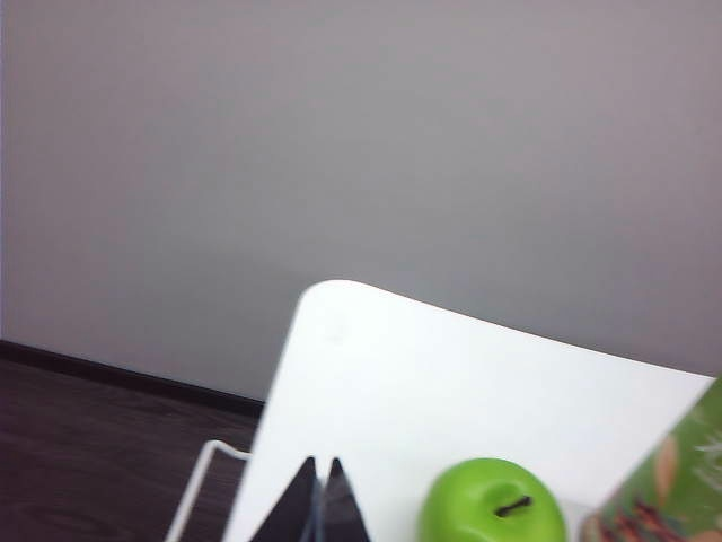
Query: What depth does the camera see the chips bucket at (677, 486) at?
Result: 0.265 m.
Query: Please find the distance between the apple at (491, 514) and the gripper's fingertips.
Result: 0.207 m.
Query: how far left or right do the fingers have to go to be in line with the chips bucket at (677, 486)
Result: Right by 0.166 m.
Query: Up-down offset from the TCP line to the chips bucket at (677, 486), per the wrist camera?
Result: Down by 0.146 m.
